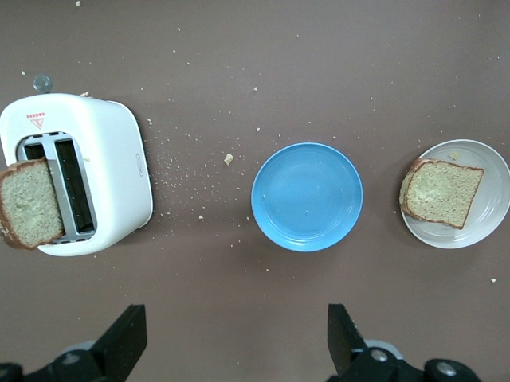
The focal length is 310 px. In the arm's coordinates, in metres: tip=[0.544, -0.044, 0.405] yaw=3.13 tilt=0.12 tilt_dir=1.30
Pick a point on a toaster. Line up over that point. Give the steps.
Toaster: at (88, 137)
Going straight down, the gripper lands at: (258, 183)
Offset right in the picture ≈ -0.216 m
Offset up in the picture ≈ 0.091 m
Picture right, in the arm's axes = (cos(yaw), sin(yaw)) = (cos(3.13), sin(3.13)) = (-1.000, 0.012)
Picture up, in the arm's axes = (-sin(yaw), cos(yaw)) = (-0.012, -1.000)
Move = offset right × picture right + offset up × picture up = -0.216 × (-1.000, 0.012) + 0.091 × (-0.012, -1.000) = (0.215, -0.094) m
Goal = tip + move = (0.544, -0.044) + (0.215, -0.094) = (0.759, -0.138) m
Distance to move = √(0.215² + (-0.094)²) = 0.235 m
Lined up already (within 0.02 m)? 0.235 ≥ 0.02, so no
